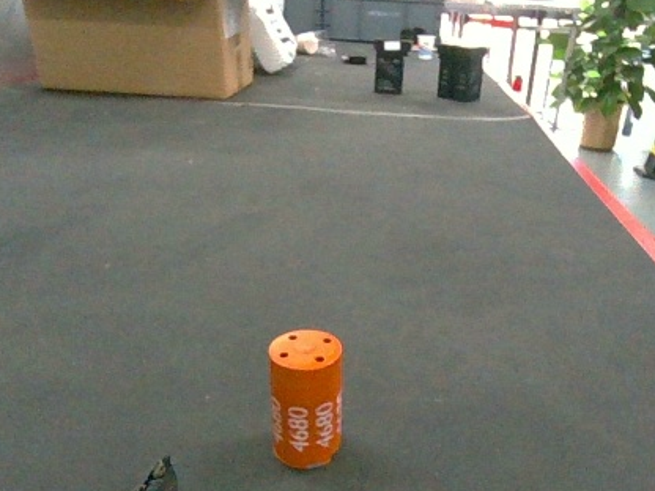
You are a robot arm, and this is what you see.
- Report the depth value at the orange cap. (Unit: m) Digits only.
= 0.368
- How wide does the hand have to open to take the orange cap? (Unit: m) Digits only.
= 0.043
